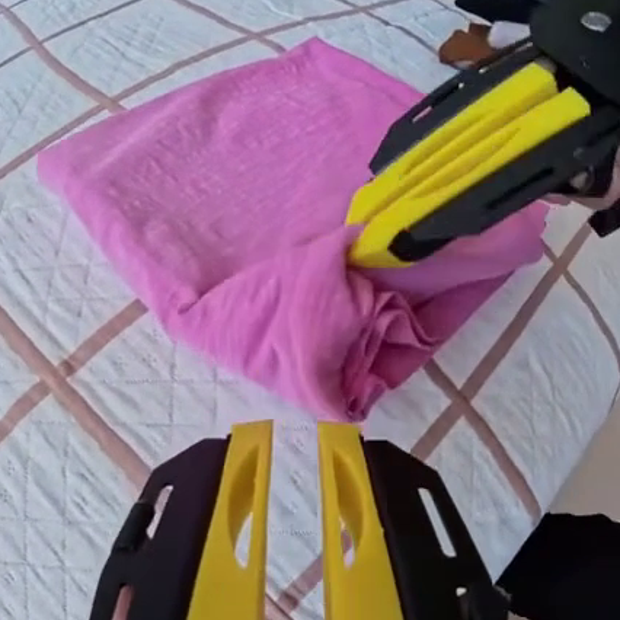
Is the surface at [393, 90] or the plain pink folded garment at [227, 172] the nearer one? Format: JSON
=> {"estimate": "plain pink folded garment at [227, 172]"}
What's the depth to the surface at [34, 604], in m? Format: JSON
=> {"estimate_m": 0.219}
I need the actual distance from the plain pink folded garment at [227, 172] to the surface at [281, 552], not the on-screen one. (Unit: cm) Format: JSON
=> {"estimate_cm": 34.5}
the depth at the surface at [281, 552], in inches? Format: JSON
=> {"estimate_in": 11.0}
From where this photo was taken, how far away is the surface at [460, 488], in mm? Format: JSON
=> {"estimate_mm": 345}
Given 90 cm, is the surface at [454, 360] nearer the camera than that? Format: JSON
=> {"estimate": true}
